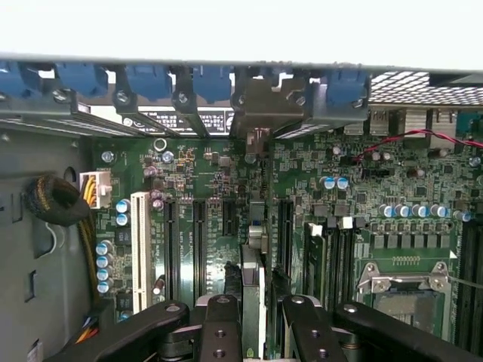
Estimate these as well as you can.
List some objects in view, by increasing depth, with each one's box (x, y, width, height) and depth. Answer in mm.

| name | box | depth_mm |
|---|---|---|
| blue plastic clip | [0, 60, 42, 39] | 87 |
| blue plastic clip | [56, 63, 52, 34] | 88 |
| blue plastic clip | [126, 65, 46, 36] | 89 |
| blue plastic clip | [192, 66, 40, 38] | 91 |
| blue plastic clip | [326, 69, 42, 37] | 93 |
| white expansion slot | [131, 192, 21, 122] | 204 |
| blue silver capacitor | [115, 199, 16, 14] | 204 |
| blue silver capacitor | [96, 240, 17, 16] | 205 |
| blue silver capacitor | [115, 213, 14, 13] | 205 |
| blue silver capacitor | [320, 176, 16, 14] | 210 |
| blue silver capacitor | [337, 177, 12, 13] | 210 |
| black memory slot | [222, 199, 16, 37] | 211 |
| black memory slot | [192, 200, 16, 105] | 212 |
| blue silver capacitor | [378, 204, 15, 14] | 214 |
| black memory slot | [164, 199, 16, 101] | 215 |
| blue silver capacitor | [411, 204, 18, 14] | 215 |
| black memory slot | [277, 199, 17, 78] | 216 |
| green motherboard | [94, 132, 386, 209] | 223 |
| black memory slot | [455, 222, 24, 129] | 225 |
| black expansion slot | [455, 221, 28, 135] | 230 |

